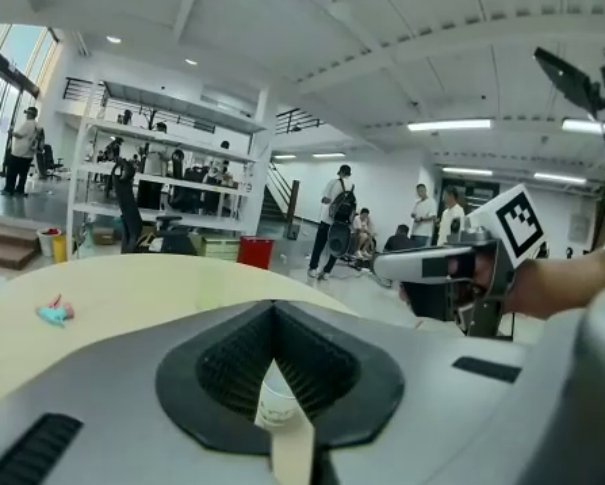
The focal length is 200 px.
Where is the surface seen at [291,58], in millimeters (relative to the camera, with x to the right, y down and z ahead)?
(-57, -2331, 1983)

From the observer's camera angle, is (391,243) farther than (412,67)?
Yes

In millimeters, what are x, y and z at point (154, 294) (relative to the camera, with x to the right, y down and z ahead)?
(-385, 156, 465)

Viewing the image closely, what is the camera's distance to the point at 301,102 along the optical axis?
284.0cm

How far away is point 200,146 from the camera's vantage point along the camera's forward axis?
1.71m

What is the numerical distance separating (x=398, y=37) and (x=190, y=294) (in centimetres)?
265.0

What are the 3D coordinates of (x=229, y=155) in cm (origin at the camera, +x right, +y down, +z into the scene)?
(-78.5, -94.1, 198.0)

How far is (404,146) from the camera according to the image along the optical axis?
4.41 metres

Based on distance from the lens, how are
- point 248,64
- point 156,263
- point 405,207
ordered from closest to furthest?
point 156,263 → point 248,64 → point 405,207

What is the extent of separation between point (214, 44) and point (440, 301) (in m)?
3.17

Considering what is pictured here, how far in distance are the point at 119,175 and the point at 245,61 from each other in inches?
90.52

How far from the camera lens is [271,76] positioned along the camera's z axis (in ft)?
7.58

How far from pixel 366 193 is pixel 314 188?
1.40 metres

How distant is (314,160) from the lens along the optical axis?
556.7cm

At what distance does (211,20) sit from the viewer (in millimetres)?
1265

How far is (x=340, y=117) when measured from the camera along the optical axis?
3.46 metres

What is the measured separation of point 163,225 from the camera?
1.59m

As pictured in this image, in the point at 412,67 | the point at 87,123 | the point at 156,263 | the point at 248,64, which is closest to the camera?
the point at 156,263

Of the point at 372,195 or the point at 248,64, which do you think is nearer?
the point at 248,64

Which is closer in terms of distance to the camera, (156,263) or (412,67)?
(156,263)

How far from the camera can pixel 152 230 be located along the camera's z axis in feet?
4.96

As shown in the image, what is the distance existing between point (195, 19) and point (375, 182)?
189.71 inches

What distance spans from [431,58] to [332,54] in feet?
3.78
